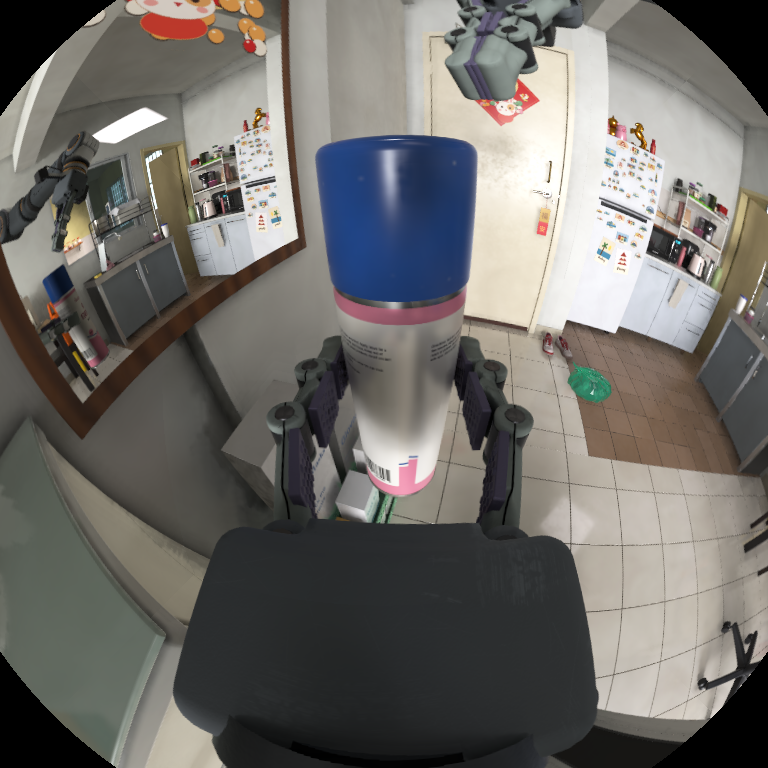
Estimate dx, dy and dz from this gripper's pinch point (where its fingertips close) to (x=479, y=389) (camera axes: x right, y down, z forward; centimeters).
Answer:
(2.9, 0.9, -3.3)

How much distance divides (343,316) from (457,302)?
4.3 centimetres

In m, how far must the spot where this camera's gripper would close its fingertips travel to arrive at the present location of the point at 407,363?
0.032

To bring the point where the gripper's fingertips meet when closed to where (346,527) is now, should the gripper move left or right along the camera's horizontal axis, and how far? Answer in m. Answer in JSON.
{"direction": "left", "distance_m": 0.016}

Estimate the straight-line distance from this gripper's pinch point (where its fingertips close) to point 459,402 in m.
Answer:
1.385

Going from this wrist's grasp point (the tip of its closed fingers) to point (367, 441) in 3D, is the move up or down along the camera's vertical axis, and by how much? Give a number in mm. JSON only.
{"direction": "down", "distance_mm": 41}

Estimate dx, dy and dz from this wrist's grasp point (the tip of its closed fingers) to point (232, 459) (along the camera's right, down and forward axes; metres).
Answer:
(-0.234, 0.120, 0.229)

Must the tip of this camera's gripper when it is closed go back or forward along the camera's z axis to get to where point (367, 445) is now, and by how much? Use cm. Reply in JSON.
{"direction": "forward", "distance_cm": 2.9}

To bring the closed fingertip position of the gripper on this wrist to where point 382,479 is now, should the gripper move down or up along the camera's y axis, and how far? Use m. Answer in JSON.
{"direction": "down", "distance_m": 0.074}

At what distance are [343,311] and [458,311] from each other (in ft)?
0.142

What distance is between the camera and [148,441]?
1.074 ft

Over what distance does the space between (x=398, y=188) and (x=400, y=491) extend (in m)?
0.189

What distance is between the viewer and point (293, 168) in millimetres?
414

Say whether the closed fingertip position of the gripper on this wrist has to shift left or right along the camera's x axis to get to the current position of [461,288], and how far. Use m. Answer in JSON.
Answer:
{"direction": "right", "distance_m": 0.020}

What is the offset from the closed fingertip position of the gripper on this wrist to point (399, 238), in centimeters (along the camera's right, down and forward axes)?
(-0.4, -3.4, -6.7)

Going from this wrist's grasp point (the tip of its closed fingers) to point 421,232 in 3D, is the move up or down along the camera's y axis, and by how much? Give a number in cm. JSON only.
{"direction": "up", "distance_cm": 3.6}

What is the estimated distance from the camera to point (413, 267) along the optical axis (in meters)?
0.079

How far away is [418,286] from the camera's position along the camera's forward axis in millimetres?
84

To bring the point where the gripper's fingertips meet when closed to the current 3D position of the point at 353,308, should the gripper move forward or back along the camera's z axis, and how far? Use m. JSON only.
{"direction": "back", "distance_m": 0.043}

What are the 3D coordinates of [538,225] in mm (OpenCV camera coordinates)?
(983, -1009, 1411)
